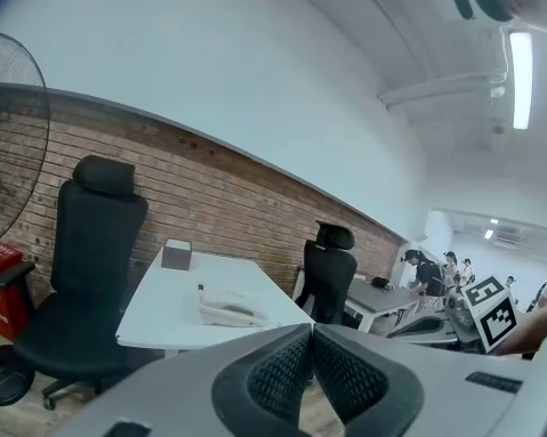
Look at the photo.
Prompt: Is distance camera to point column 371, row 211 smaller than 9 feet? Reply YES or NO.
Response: YES

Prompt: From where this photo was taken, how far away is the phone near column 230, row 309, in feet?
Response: ~1.5 feet

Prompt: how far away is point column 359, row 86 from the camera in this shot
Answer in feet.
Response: ~4.6 feet

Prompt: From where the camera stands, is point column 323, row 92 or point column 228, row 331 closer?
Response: point column 228, row 331

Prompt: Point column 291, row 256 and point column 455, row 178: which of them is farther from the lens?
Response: point column 455, row 178

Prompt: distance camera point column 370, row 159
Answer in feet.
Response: ~5.2 feet

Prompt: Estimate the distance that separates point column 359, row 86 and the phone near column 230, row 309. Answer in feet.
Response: ~7.0 feet

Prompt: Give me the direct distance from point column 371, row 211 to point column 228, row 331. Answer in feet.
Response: ~5.9 feet

